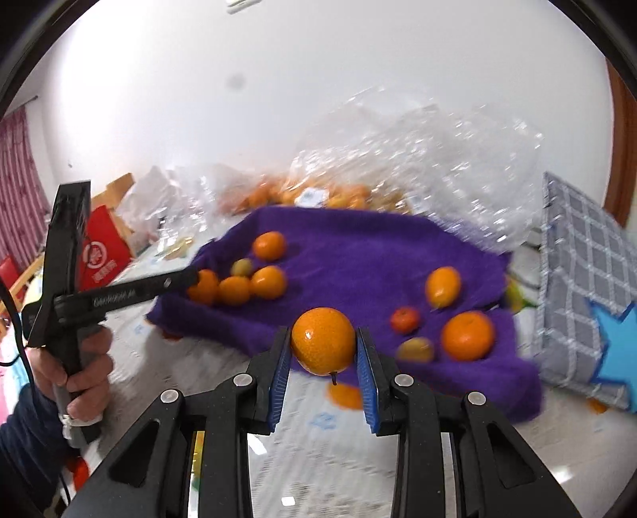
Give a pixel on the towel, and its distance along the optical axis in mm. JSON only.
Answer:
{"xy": [358, 255], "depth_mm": 292}

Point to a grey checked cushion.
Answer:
(585, 287)

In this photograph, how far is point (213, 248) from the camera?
28.2 cm

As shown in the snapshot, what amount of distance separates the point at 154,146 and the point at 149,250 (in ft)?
1.503

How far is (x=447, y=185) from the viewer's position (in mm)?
285

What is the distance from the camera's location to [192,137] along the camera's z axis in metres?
0.535

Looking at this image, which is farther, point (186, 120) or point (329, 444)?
point (186, 120)

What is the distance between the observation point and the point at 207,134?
1.696ft

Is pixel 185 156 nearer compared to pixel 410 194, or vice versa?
pixel 410 194

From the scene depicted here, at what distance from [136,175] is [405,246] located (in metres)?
0.982

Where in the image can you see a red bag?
(101, 255)

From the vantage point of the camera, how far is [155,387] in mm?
175

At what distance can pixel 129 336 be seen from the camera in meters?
0.229

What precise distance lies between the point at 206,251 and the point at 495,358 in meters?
0.313

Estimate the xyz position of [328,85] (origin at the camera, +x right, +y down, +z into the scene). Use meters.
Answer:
(0.011, -0.355, 0.368)

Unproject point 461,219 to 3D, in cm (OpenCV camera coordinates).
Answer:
(16.6, -6.3, 25.7)

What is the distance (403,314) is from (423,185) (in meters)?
0.201

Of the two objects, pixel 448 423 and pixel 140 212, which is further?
pixel 140 212

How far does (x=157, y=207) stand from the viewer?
52.2 centimetres

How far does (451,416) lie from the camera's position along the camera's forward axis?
60mm
